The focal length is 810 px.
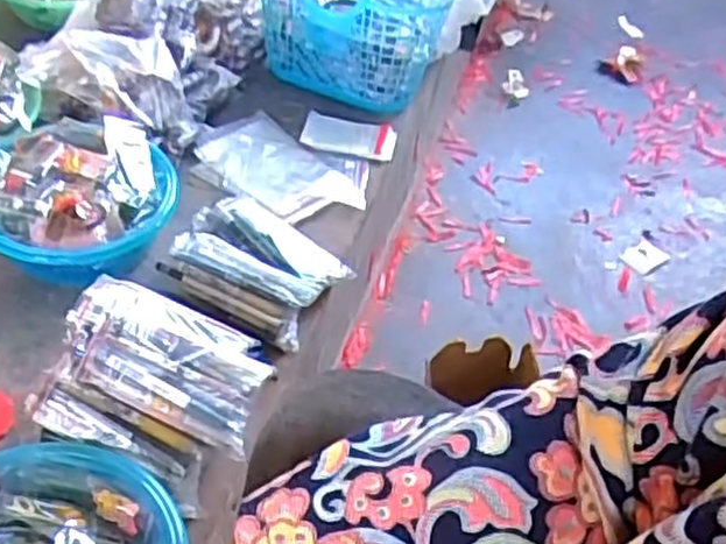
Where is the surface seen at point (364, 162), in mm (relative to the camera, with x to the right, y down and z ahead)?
(-1, -143, 1125)

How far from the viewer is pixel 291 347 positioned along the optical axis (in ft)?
2.818

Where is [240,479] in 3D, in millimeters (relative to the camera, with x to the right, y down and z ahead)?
(-114, 193, 732)

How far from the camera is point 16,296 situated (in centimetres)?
88.0

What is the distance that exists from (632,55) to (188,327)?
130.1cm

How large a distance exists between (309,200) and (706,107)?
3.254ft

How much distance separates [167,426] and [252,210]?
33.9 centimetres

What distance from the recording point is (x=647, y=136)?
1.584m

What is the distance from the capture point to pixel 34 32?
1278 millimetres

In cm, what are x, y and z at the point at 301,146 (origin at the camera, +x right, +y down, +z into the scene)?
(-8.7, -16.7, 114.2)

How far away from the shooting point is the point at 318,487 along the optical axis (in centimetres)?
37.6

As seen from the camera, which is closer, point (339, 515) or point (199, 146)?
point (339, 515)

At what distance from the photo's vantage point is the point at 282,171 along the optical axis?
3.532 ft

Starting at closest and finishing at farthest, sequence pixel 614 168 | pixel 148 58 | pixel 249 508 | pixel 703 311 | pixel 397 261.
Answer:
pixel 703 311 → pixel 249 508 → pixel 148 58 → pixel 397 261 → pixel 614 168

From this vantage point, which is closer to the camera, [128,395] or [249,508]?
[249,508]

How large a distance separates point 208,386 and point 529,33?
1.346 meters

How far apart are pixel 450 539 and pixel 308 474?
2.97 inches

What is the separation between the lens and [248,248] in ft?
2.958

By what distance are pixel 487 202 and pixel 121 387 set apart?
85.0 centimetres

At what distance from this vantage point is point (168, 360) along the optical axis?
0.689 meters

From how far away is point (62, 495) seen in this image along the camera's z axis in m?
0.679

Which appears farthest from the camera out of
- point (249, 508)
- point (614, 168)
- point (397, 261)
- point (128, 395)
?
point (614, 168)

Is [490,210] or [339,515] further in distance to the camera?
[490,210]
